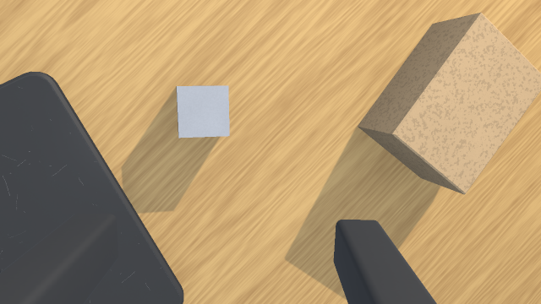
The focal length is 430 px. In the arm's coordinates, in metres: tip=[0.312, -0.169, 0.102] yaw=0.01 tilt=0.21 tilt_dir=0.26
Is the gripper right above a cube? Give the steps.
Cube: pixel (203, 111)
Where the gripper would land: (202, 170)
Offset right in the picture ≈ -0.001 m
Offset up in the picture ≈ 0.035 m
Picture right, in the arm's axes = (cos(yaw), sin(yaw)) = (cos(0.01), sin(0.01)) = (1.000, 0.010)
Picture up, in the arm's axes = (-sin(yaw), cos(yaw)) = (-0.010, 1.000)
Move = offset right × picture right + offset up × picture up = -0.001 × (1.000, 0.010) + 0.035 × (-0.010, 1.000) = (-0.001, 0.035) m
New position = tip + move = (0.312, -0.169) + (-0.001, 0.035) = (0.311, -0.134) m
Distance to move = √((-0.001)² + 0.035²) = 0.035 m
Lined up (within 0.02 m)? 0.035 ≥ 0.02, so no
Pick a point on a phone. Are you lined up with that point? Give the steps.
Phone: pixel (65, 185)
Where the gripper would land: (202, 170)
Offset right in the picture ≈ -0.067 m
Offset up in the picture ≈ -0.004 m
Picture right, in the arm's axes = (cos(yaw), sin(yaw)) = (cos(0.01), sin(0.01)) = (1.000, 0.010)
Picture up, in the arm's axes = (-sin(yaw), cos(yaw)) = (-0.010, 1.000)
Move = offset right × picture right + offset up × picture up = -0.067 × (1.000, 0.010) + (-0.004) × (-0.010, 1.000) = (-0.067, -0.005) m
New position = tip + move = (0.312, -0.169) + (-0.067, -0.005) = (0.245, -0.174) m
Distance to move = √((-0.067)² + (-0.005)²) = 0.067 m
Lined up (within 0.02 m)? 0.067 ≥ 0.02, so no
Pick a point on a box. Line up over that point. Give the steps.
Box: pixel (453, 101)
Where the gripper would land: (202, 170)
Offset right in the picture ≈ 0.122 m
Offset up in the picture ≈ 0.042 m
Picture right, in the arm's axes = (cos(yaw), sin(yaw)) = (cos(0.01), sin(0.01)) = (1.000, 0.010)
Picture up, in the arm's axes = (-sin(yaw), cos(yaw)) = (-0.010, 1.000)
Move = offset right × picture right + offset up × picture up = 0.122 × (1.000, 0.010) + 0.042 × (-0.010, 1.000) = (0.122, 0.043) m
New position = tip + move = (0.312, -0.169) + (0.122, 0.043) = (0.434, -0.126) m
Distance to move = √(0.122² + 0.043²) = 0.129 m
Lined up to begin with (within 0.02 m)? 0.129 ≥ 0.02, so no
